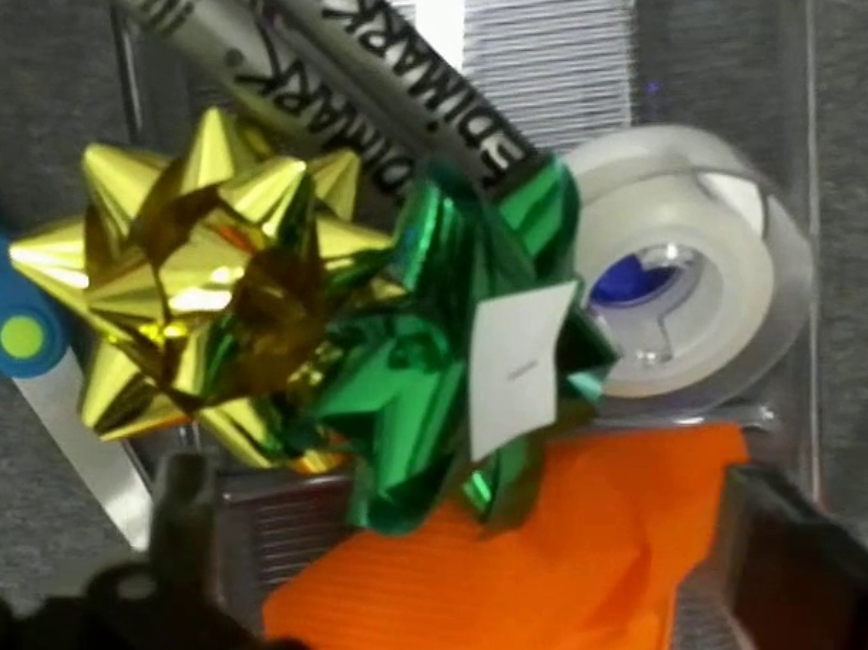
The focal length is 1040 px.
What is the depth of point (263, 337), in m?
0.169
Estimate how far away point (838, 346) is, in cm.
27.1
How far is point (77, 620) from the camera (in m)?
0.118
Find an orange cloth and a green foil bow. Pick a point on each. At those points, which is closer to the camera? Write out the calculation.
Orange cloth: at (498, 632), depth: about 19.9 cm
Green foil bow: at (480, 251), depth: about 15.9 cm
Compare the depths: 15.9 < 19.9
Closer: green foil bow
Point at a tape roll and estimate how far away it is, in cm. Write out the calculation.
Position in the image: (689, 226)
Opposite edges: (664, 125), (726, 402)
Apparent size = sqrt((726 - 664)^2 + (402 - 125)^2) = 284 px
Actual size: about 5.6 cm
Depth = focal length * actual size / apparent size = 1040 * 5.6 / 284 = 20.5 cm
